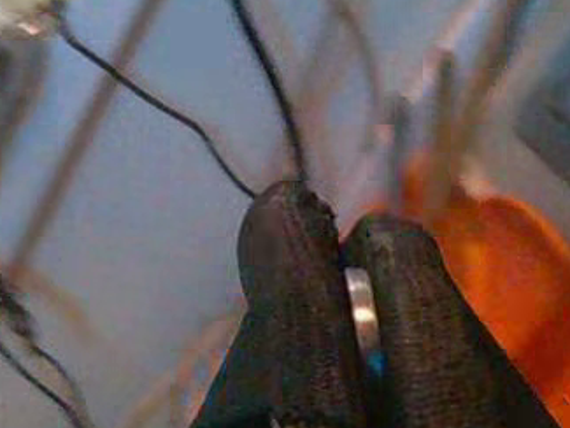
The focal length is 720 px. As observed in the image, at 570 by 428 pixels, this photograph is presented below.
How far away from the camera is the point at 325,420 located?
0.061 metres

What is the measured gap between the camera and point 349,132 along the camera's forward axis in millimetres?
440

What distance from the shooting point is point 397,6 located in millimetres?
411

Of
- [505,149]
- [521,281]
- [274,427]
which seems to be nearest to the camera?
[274,427]

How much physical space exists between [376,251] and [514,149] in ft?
0.971

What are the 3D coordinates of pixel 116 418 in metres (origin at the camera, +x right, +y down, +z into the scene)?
(-0.125, 0.152, 0.523)

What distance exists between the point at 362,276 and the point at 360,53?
35.6 centimetres

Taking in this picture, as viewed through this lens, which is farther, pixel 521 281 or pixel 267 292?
pixel 521 281

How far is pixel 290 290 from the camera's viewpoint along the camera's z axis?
0.075 metres

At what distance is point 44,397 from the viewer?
1.715 ft

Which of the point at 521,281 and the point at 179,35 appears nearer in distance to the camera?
the point at 521,281

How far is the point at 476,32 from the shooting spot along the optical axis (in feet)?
1.359

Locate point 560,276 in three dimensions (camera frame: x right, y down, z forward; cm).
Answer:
(10.4, 2.4, 26.5)

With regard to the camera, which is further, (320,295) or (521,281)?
(521,281)

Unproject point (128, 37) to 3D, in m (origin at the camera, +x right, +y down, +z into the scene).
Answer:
(-0.088, -0.099, 0.400)

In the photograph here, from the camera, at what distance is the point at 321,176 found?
17.64 inches

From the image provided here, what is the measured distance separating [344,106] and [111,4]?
0.148m

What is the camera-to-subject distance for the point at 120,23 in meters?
0.392

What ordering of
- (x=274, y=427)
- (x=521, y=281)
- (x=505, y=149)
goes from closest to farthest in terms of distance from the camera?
(x=274, y=427)
(x=521, y=281)
(x=505, y=149)

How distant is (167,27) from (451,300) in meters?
0.359

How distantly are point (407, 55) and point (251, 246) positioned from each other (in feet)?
1.172

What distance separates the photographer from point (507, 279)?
0.933 feet

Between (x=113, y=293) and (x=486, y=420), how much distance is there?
44.1 cm
